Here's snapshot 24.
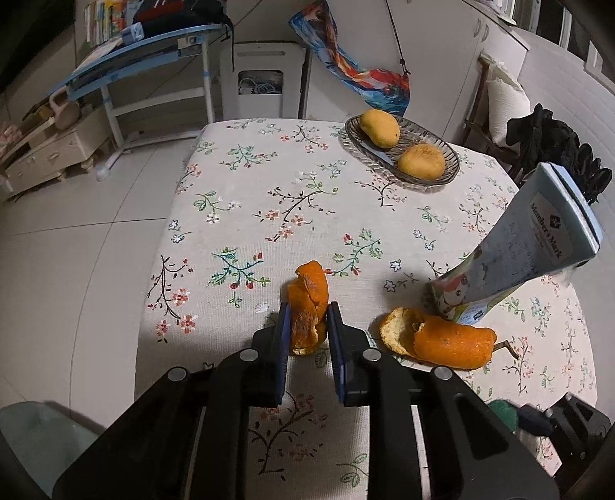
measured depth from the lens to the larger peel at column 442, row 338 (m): 0.11
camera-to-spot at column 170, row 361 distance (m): 0.11
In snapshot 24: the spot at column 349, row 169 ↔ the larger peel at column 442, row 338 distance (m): 0.18
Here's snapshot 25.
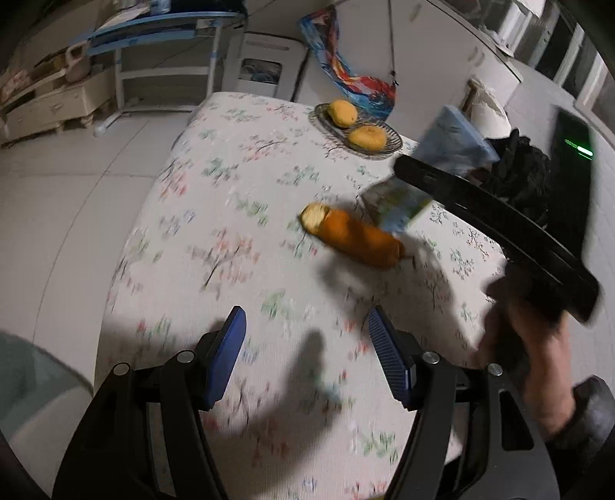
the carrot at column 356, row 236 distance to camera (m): 0.20
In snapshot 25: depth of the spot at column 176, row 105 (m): 1.01
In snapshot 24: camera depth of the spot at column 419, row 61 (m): 0.73
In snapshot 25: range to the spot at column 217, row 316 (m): 0.15
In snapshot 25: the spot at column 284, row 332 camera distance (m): 0.15
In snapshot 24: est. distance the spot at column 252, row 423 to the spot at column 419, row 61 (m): 1.27
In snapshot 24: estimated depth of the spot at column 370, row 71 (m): 0.77
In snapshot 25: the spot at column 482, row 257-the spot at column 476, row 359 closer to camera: spot at column 476, row 359
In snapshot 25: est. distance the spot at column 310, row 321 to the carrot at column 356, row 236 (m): 0.08
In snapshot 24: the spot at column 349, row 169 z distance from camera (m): 0.22
